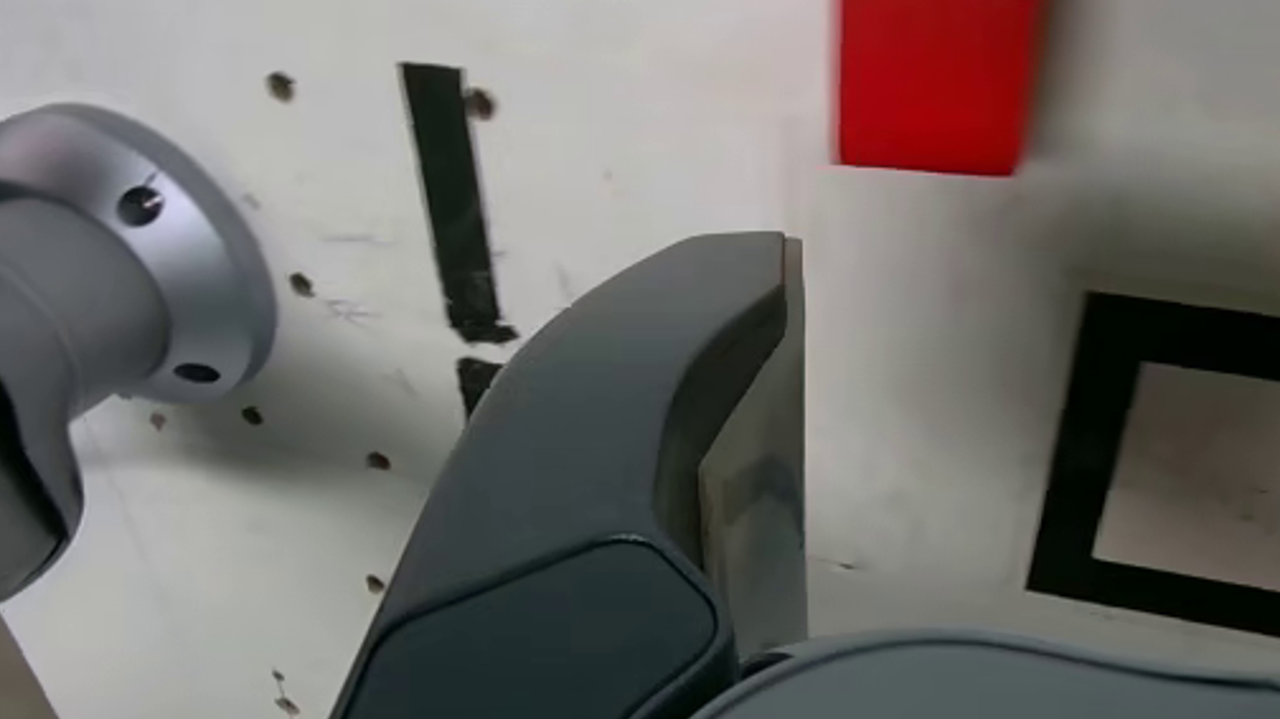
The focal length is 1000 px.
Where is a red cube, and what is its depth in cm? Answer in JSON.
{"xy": [940, 19], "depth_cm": 18.9}
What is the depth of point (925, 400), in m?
0.286
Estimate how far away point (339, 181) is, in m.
0.298
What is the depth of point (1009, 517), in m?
0.299
